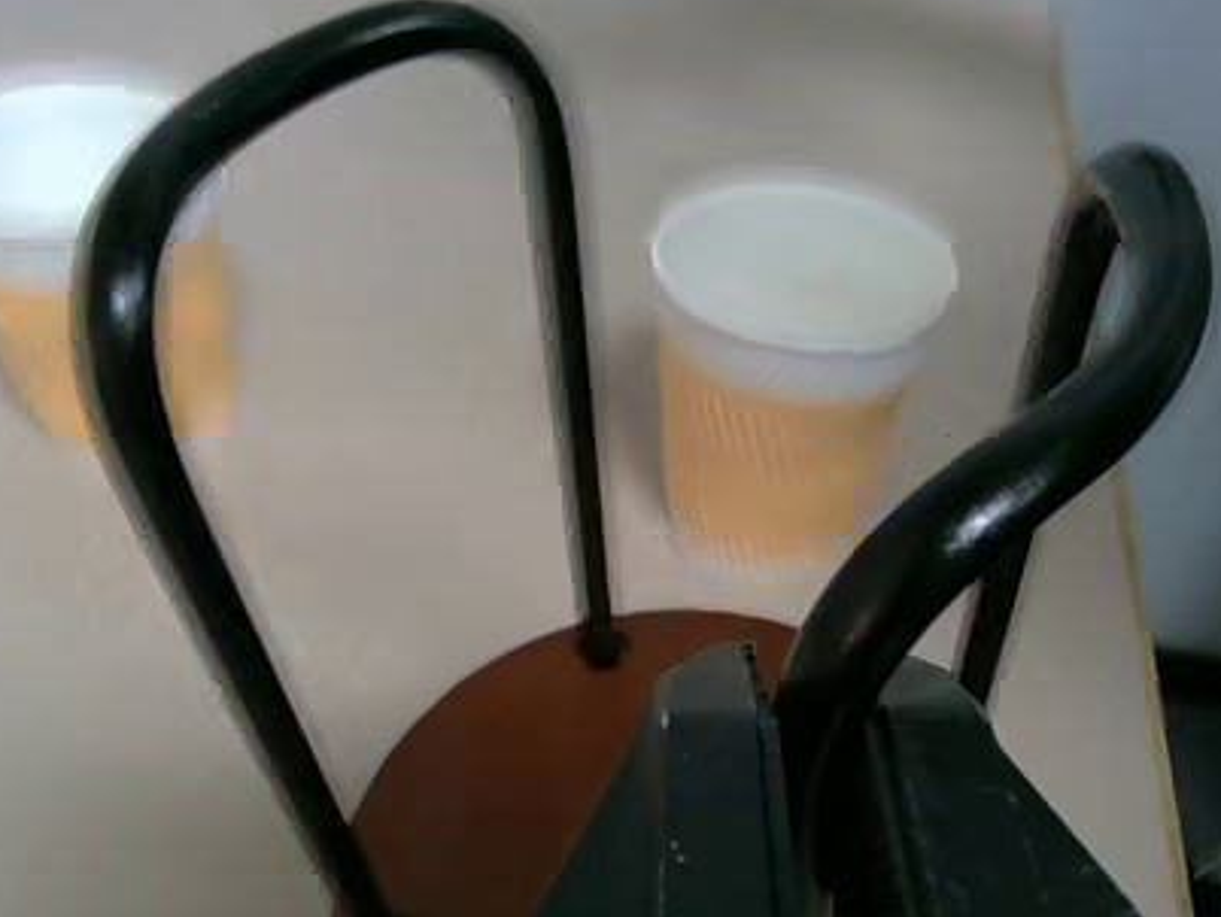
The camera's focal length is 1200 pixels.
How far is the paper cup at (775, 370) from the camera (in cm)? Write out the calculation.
Actual size ≈ 6.2 cm
Edges: (660, 370), (912, 370)
Apparent size = 912 - 660 = 252 px
Distance = focal length · actual size / apparent size = 1200 · 6.2 / 252 = 29.5 cm
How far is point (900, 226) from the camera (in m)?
0.315
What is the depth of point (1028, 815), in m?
0.071
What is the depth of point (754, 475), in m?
0.310
